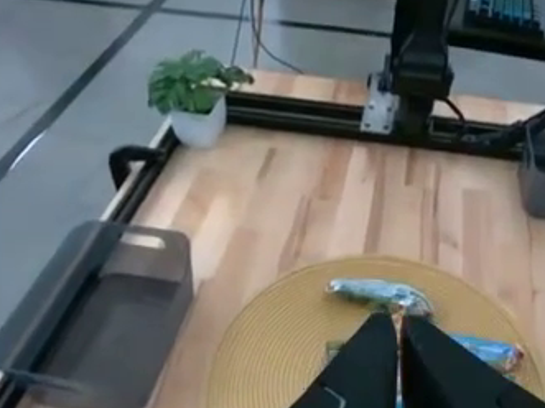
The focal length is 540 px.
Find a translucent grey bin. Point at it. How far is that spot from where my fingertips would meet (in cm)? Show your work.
Where the fingertips would meet: at (398, 336), depth ~ 11.0 cm
Translucent grey bin: at (83, 343), depth ~ 58.6 cm
Ahead = object depth - fingertip depth = 58.6 - 11.0 = 47.6 cm
Right of the fingertips ~ -30.4 cm
Down from the fingertips ~ 9.1 cm
Straight-line distance = sqrt(ahead**2 + right**2 + down**2) = sqrt(47.6**2 + (-30.4)**2 + 9.1**2) = 57.2 cm
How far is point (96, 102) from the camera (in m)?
2.283
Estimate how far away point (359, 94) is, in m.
0.942
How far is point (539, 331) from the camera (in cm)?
62.7
